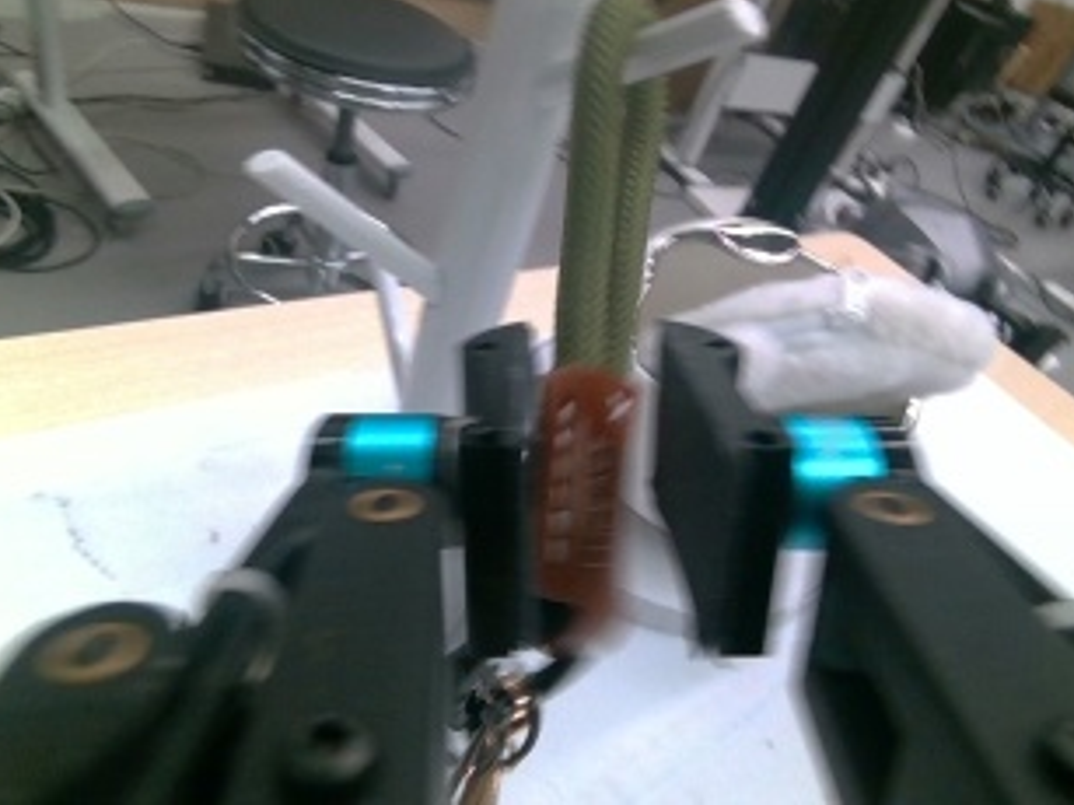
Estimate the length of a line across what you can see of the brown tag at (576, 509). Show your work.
True size ≈ 3.0 cm
Opposite edges: (567, 602), (591, 369)
Size in the image = sqrt((591 - 567)^2 + (602 - 369)^2) = 234 px
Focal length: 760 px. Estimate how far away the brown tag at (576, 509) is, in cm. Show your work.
Distance from the camera = focal length * true size / size in the image = 760 * 3.0 / 234 = 9.7 cm
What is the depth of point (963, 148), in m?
3.183
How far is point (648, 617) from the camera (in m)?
0.286
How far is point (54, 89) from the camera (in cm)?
144.3
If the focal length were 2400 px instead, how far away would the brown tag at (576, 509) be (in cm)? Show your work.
Distance from the camera = focal length * true size / size in the image = 2400 * 3.0 / 234 = 30.8 cm
